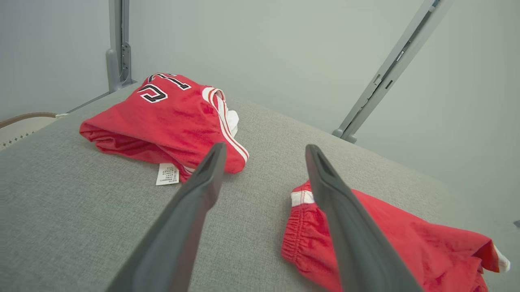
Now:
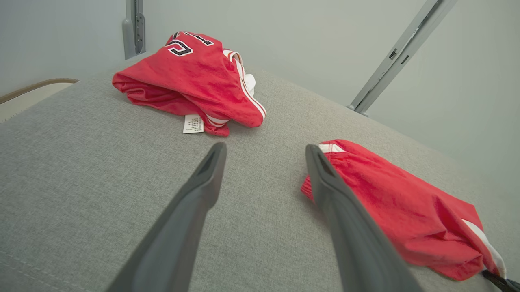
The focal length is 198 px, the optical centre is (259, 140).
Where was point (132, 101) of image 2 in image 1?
[101, 149]
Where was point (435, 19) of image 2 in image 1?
[415, 46]
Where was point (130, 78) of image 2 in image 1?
[98, 128]
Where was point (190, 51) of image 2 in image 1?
[164, 96]
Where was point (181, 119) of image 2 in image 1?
[155, 168]
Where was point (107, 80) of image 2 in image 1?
[77, 125]
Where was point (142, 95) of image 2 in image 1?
[112, 144]
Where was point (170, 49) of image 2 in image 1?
[142, 95]
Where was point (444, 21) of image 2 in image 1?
[424, 47]
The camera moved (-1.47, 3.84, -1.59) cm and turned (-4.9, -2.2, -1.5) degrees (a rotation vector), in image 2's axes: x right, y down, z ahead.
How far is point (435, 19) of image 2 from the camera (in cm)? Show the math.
Same point in image 1: (415, 46)
Lens distortion: too large to triangulate
Depth ≈ 62.7 cm
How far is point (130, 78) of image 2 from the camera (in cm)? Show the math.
Same point in image 1: (98, 128)
Lens distortion: small
Without the rotation = (98, 128) rotated by (4.9, 2.2, 1.5) degrees = (109, 107)
Shift in y = 107 − 78 = 29 px
Pixels from centre = 107 − 140 = -33 px
Depth = (focal length × move down − pixels from centre × move ahead) ÷ shift = (198 × 3.84 − (-33) × (-1.59)) ÷ 29 = (760.32 − 52.47) ÷ 29 = 707.85 ÷ 29 = 24.4 cm
